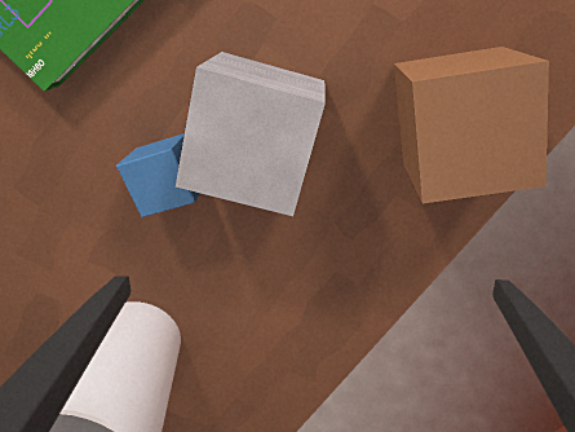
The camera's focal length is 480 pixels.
nearer of the point at [355, 232] and the block at [473, 123] = the block at [473, 123]
farthest of the cup at [116, 402] and the point at [185, 404] = the point at [185, 404]
estimated depth of the cube at [250, 132] = 223 mm
the point at [198, 32] camera depth = 262 mm
the point at [43, 184] observed depth = 307 mm
spatial distance the cube at [250, 132] to the block at [473, 123] = 102 mm
depth at the point at [346, 65] = 263 mm
the point at [125, 401] z-depth = 261 mm
